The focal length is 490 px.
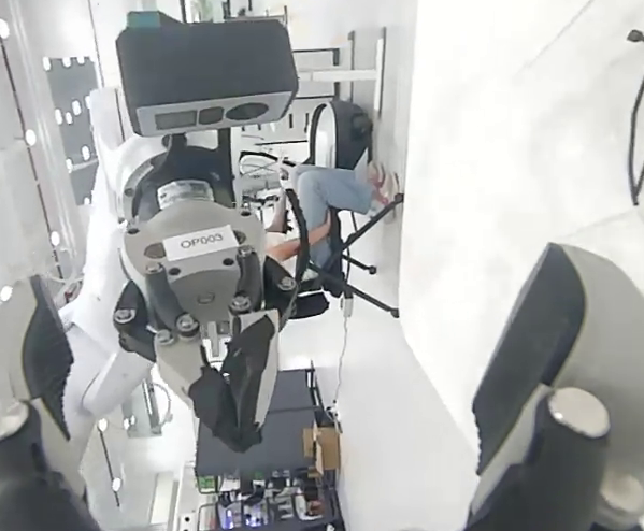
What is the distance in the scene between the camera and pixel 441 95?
0.437 meters

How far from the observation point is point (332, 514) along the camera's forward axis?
4.731 metres

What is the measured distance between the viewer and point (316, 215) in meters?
2.556

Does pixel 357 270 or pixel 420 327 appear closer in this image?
pixel 420 327

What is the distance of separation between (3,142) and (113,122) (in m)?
6.438

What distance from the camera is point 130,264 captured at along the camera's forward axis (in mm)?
221

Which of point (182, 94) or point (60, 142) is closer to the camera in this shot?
point (182, 94)

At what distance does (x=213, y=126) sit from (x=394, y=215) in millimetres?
2608

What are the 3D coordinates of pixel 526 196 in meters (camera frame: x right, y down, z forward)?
(0.131, -0.046, 0.323)

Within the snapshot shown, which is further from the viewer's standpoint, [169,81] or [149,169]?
[149,169]

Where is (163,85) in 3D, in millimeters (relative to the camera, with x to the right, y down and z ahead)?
(-58, -65, 164)

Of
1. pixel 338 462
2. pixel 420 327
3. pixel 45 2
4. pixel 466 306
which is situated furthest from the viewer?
pixel 45 2

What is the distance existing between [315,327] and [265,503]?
1.867 metres

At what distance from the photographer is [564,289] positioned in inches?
3.69

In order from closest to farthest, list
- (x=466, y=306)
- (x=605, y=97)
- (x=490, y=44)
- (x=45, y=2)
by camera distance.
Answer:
1. (x=605, y=97)
2. (x=490, y=44)
3. (x=466, y=306)
4. (x=45, y=2)

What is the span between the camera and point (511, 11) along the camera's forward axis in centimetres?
32.2

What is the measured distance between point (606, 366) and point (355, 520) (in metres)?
4.597

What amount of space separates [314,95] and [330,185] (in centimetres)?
154.9

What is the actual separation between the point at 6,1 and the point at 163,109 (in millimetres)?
7176

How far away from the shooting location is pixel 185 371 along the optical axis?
0.194 m

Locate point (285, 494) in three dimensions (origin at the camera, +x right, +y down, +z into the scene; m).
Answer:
(-0.408, 2.333, 4.981)

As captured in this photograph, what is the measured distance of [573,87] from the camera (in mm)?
273

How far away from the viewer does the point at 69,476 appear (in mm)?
77
